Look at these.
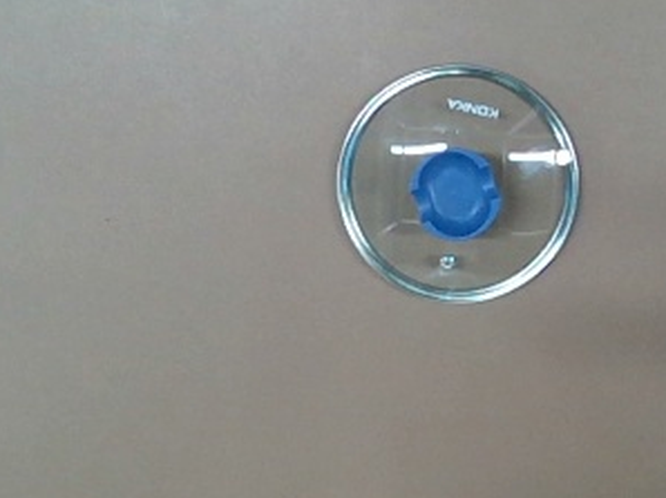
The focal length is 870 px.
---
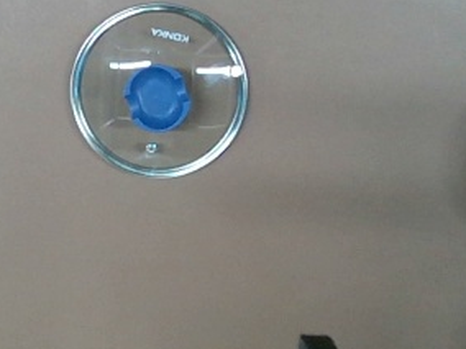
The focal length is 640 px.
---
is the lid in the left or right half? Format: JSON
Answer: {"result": "left"}
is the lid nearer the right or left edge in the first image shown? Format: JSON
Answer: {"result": "right"}
